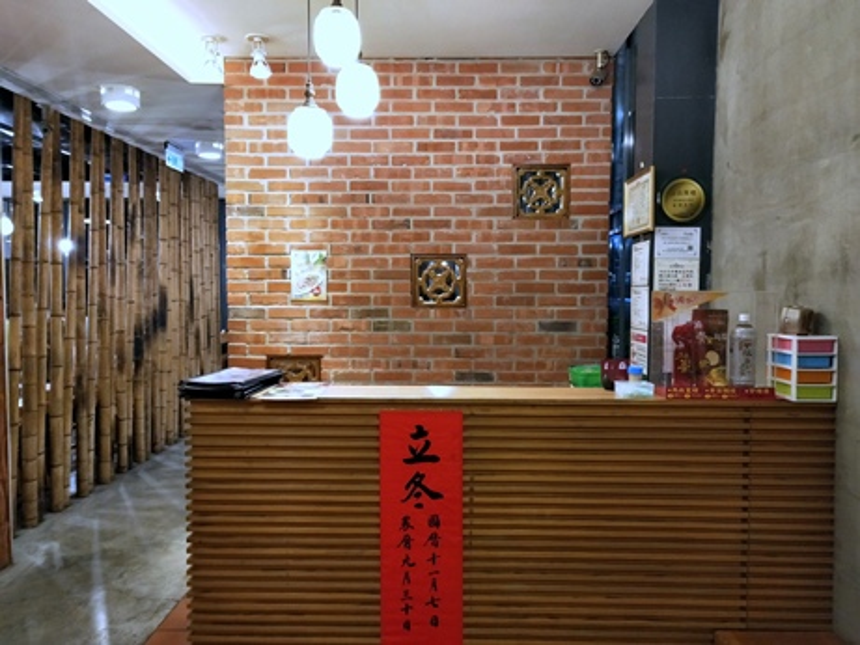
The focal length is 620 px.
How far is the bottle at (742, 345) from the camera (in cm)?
220.7
